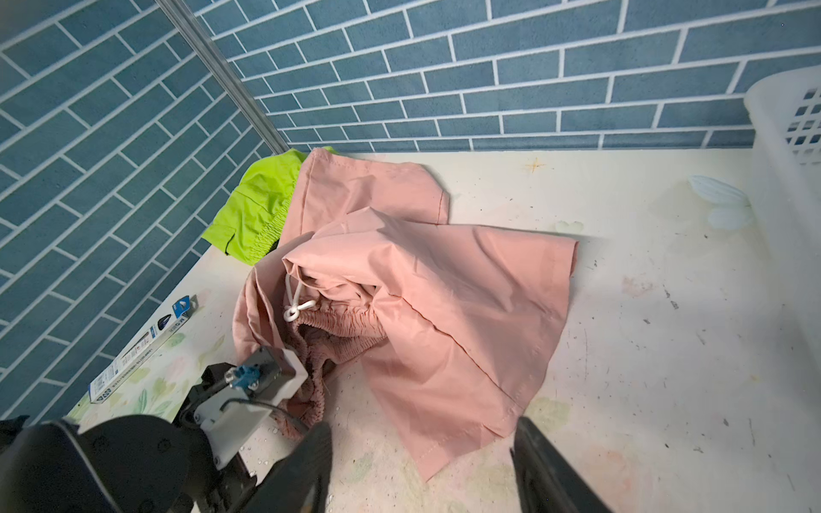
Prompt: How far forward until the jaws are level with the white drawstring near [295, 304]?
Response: Looks like 21.8 cm.

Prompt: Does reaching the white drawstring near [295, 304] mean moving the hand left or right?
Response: For the white drawstring near [295, 304], it's left.

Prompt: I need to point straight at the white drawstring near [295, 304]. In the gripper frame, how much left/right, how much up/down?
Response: It's 13.6 cm to the left and 9.7 cm down in the gripper's frame.

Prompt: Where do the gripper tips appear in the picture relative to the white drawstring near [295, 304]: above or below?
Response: The gripper tips appear below the white drawstring near [295, 304] in the picture.

